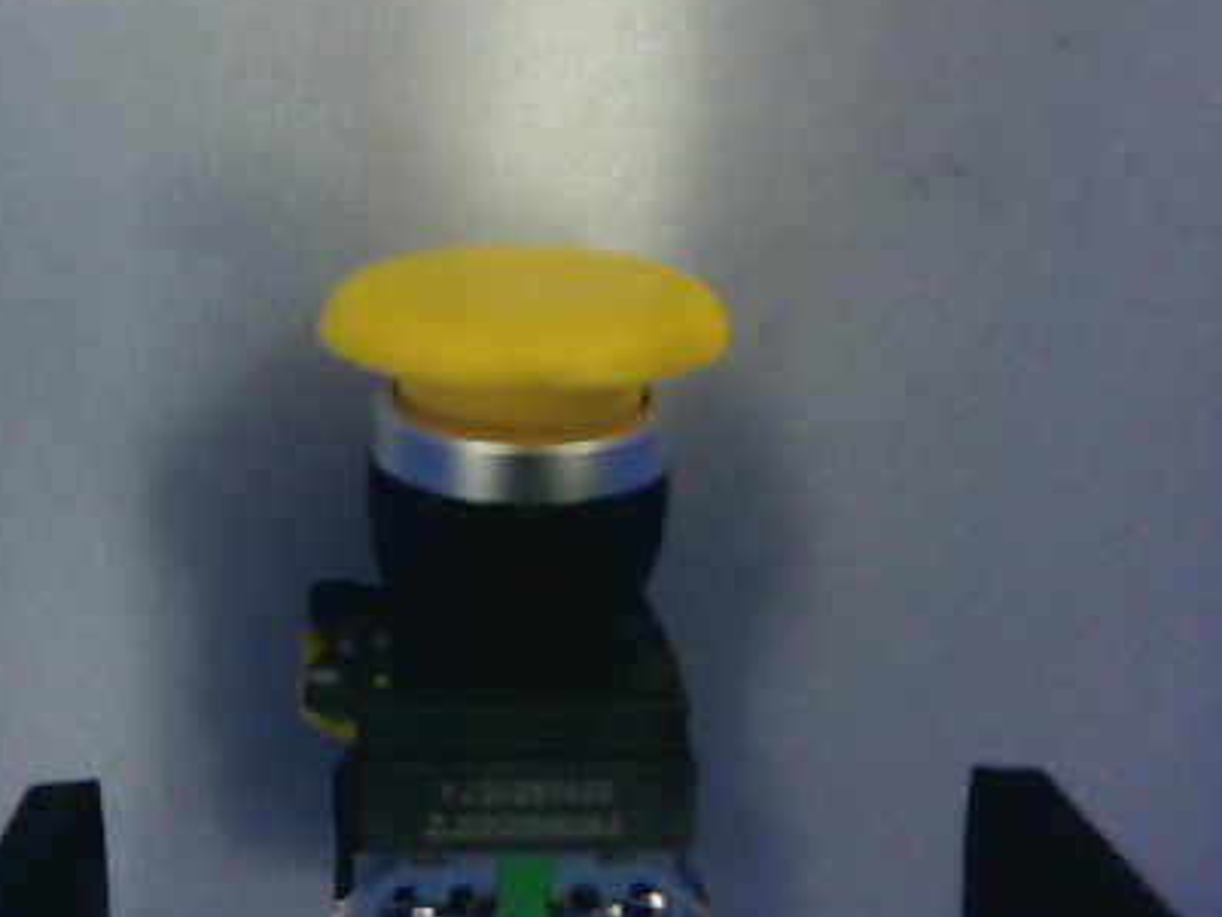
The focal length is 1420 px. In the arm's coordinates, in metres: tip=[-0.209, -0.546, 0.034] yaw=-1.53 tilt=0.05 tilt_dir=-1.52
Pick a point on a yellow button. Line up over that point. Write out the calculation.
Yellow button: pixel (519, 574)
Spot straight below the gripper: (528, 808)
Error right in the image ≈ -0.004 m
Error up in the image ≈ 0.034 m
Image right, in the arm's axes = (cos(yaw), sin(yaw)) = (cos(-1.53), sin(-1.53)) = (0.041, -0.999)
Image up, in the arm's axes = (-sin(yaw), cos(yaw)) = (0.999, 0.041)
Move = error right × image right + error up × image up = -0.004 × (0.041, -0.999) + 0.034 × (0.999, 0.041) = (0.034, 0.005) m
New position = tip + move = (-0.209, -0.546) + (0.034, 0.005) = (-0.175, -0.541) m
Distance to move = √(0.034² + 0.005²) = 0.034 m
Lined up already (within 0.02 m)? 0.034 ≥ 0.02, so no
